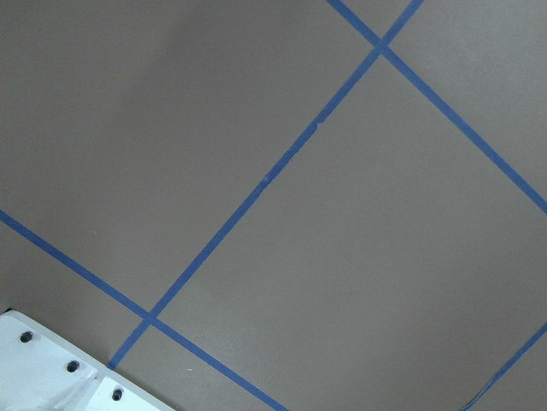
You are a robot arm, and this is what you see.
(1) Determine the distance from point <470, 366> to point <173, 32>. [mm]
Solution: 525 mm.
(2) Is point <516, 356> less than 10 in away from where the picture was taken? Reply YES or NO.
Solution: NO.
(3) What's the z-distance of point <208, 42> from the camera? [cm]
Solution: 40.2 cm.
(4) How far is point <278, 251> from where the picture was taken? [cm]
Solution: 45.2 cm.
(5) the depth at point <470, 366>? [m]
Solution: 0.503 m.
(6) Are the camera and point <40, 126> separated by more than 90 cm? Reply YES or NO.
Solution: NO.
